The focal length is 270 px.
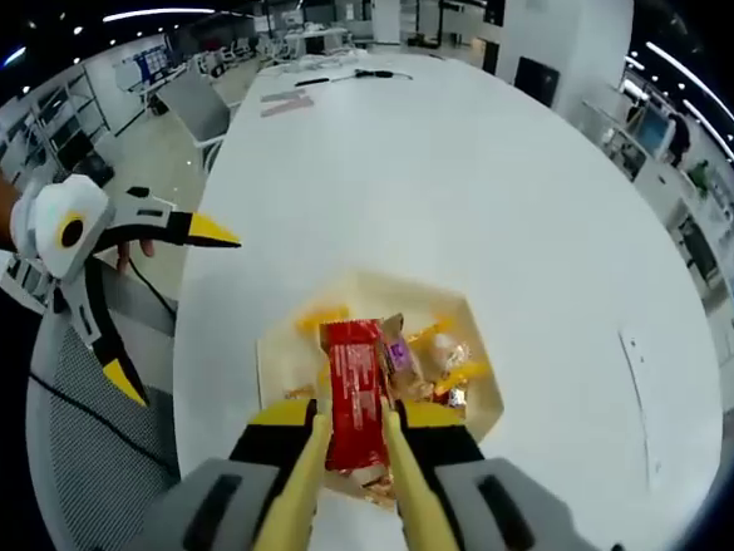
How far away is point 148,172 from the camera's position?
201.9 cm

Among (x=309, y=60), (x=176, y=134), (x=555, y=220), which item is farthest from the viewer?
(x=176, y=134)

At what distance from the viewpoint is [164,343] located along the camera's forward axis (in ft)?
0.835

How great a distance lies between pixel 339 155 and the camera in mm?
433

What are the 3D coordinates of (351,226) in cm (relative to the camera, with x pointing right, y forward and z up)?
(-1.9, 33.4, 6.3)

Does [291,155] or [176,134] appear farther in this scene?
[176,134]

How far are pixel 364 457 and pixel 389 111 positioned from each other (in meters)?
0.667

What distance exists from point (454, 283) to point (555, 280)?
0.506 ft

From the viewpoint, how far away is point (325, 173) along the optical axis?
1.312 ft

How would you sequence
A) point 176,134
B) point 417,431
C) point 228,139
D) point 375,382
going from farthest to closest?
point 176,134, point 228,139, point 375,382, point 417,431

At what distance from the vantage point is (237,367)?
0.234 m

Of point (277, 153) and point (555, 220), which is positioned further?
point (277, 153)

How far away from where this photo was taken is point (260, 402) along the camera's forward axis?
0.215 m

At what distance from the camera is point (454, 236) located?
0.326 meters

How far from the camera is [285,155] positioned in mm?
442

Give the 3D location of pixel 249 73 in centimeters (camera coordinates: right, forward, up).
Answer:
(-218.7, 353.8, 388.0)

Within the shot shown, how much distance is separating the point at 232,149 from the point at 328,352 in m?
0.532

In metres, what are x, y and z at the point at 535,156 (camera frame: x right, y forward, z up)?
(0.386, 0.470, 0.276)

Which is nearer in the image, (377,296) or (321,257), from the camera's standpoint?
(377,296)

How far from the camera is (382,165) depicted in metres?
0.414

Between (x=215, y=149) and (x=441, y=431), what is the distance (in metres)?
1.425

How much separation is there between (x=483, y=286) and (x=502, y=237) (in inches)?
3.68

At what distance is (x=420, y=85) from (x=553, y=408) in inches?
36.32
